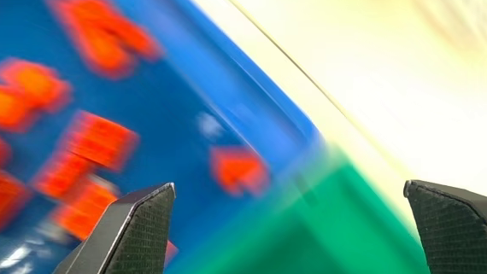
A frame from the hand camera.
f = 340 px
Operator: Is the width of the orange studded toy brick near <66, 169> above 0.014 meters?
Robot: Yes.
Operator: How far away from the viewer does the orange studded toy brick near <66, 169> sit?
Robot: 0.215 meters.
